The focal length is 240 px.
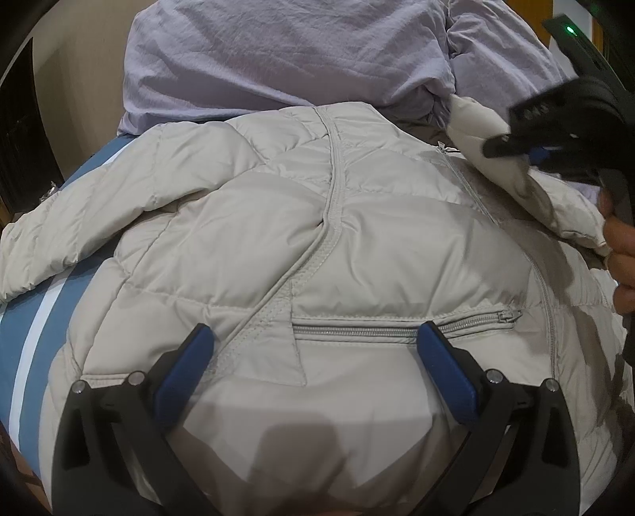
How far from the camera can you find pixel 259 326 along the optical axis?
9.8cm

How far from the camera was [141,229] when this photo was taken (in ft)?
0.452

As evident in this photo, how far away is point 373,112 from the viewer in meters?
0.290

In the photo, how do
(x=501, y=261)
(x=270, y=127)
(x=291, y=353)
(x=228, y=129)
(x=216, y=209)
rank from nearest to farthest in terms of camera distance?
1. (x=291, y=353)
2. (x=501, y=261)
3. (x=216, y=209)
4. (x=228, y=129)
5. (x=270, y=127)

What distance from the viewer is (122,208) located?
0.134 metres

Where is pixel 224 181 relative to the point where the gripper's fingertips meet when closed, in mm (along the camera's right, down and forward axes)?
(-67, -93, 34)

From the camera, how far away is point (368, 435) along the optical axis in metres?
0.073

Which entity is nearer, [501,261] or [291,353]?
[291,353]

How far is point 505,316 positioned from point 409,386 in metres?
0.065

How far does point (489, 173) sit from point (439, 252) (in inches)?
4.96

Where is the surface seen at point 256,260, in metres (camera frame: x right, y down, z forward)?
(-0.029, 0.000, 0.118)

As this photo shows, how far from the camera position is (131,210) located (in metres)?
0.133

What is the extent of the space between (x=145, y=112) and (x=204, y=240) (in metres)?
0.361

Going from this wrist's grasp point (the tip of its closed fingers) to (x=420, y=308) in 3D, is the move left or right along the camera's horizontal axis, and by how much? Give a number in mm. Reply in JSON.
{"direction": "right", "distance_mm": 46}

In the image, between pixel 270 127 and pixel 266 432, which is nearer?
pixel 266 432

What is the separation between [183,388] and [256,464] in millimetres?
39

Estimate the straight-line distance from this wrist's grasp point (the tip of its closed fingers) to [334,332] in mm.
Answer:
34

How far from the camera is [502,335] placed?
0.094 meters

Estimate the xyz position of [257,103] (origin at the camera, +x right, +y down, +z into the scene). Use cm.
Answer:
(-8.9, -23.7, 30.7)

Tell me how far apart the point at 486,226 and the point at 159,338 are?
201mm

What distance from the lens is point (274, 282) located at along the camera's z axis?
0.113 metres

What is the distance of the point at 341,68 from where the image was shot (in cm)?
27.1

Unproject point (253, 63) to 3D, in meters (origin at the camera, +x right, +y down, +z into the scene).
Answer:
(-0.093, -0.290, 0.263)

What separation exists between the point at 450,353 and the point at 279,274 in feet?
0.272

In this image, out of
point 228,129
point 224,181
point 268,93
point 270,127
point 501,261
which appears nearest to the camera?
point 501,261

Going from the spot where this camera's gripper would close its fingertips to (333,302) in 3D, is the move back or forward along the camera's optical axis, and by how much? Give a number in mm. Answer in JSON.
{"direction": "back", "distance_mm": 27}

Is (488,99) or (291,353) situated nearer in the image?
(291,353)
